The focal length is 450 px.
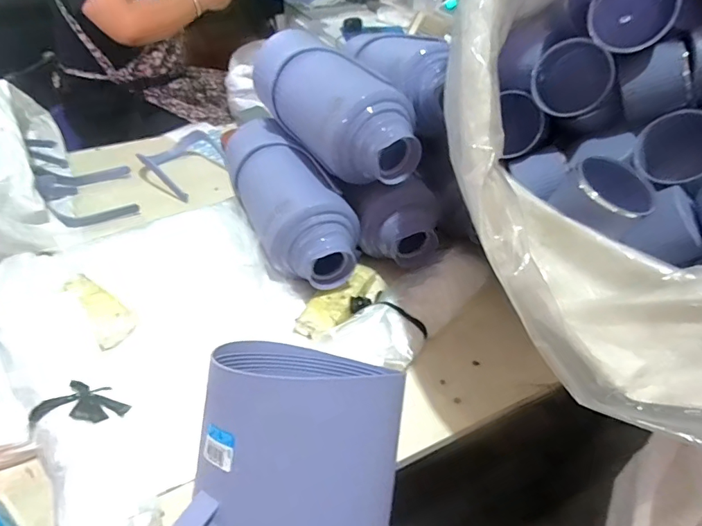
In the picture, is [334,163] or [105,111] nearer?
[334,163]

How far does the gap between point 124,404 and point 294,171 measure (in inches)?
16.85

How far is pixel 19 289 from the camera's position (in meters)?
0.674

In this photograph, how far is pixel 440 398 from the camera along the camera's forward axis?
2.042 feet

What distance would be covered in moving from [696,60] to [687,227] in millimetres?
239

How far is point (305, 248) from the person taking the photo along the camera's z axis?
0.670 m

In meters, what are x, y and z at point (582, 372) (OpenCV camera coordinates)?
(0.203, 0.096, 0.404)

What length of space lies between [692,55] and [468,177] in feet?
1.530

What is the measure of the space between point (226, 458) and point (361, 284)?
17.84 inches

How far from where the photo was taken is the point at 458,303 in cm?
73.4

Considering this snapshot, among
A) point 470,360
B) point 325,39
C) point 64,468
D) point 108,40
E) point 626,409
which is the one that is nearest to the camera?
point 626,409

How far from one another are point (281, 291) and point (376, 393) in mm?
383

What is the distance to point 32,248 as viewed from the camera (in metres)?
0.756

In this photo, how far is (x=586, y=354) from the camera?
1.362ft

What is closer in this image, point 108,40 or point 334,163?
point 334,163

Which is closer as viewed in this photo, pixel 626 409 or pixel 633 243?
pixel 626 409

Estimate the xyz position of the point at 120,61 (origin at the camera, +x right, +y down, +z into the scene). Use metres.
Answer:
(-0.654, -0.572, 1.247)

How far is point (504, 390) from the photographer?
2.052 feet

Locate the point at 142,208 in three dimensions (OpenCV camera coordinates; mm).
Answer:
(-432, -112, 912)

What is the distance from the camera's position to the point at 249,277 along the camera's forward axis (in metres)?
0.722

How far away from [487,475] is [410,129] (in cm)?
83.5

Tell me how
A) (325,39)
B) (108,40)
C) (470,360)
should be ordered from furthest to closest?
(325,39) → (108,40) → (470,360)

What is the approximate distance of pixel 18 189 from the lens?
0.780 m
